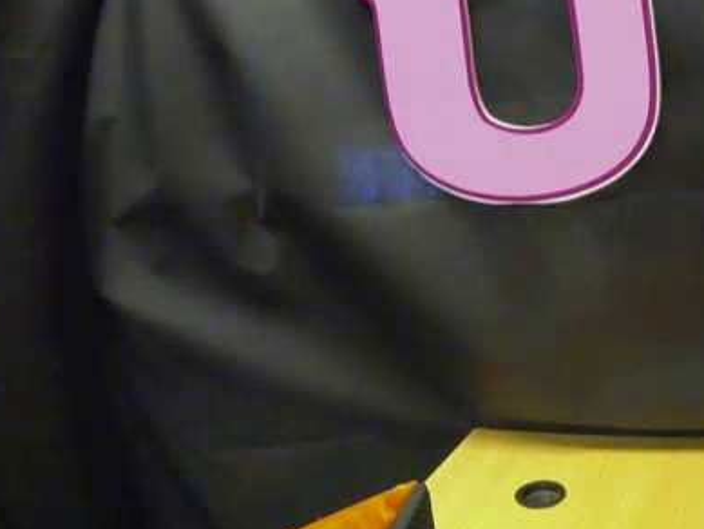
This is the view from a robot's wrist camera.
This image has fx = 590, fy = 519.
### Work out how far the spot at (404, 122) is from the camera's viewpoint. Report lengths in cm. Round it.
approximately 47 centimetres

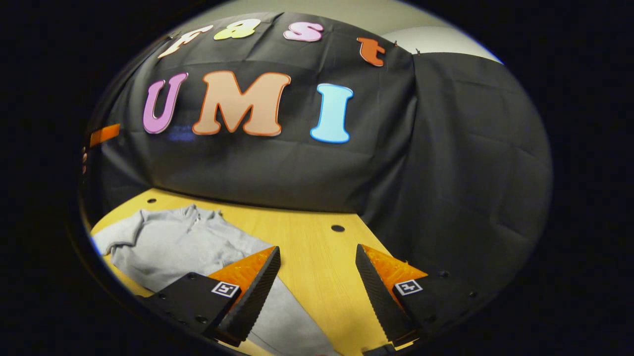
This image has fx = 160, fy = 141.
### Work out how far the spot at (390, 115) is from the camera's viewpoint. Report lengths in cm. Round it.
approximately 67 centimetres

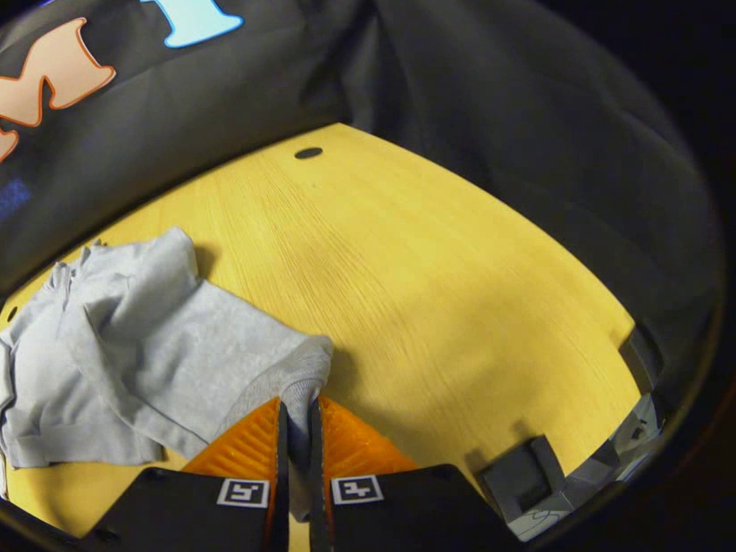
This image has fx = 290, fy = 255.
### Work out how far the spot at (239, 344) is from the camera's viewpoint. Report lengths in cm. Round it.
approximately 23 centimetres

